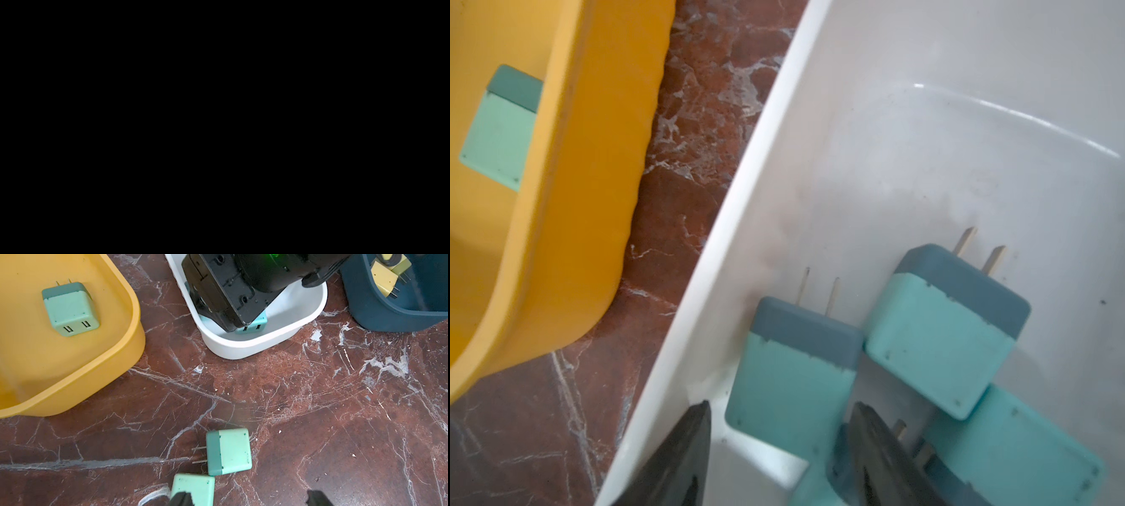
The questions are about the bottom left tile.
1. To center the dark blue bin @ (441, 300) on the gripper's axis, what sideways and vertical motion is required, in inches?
right by 11.7 and up by 1.7
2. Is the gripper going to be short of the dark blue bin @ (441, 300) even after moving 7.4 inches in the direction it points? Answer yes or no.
Yes
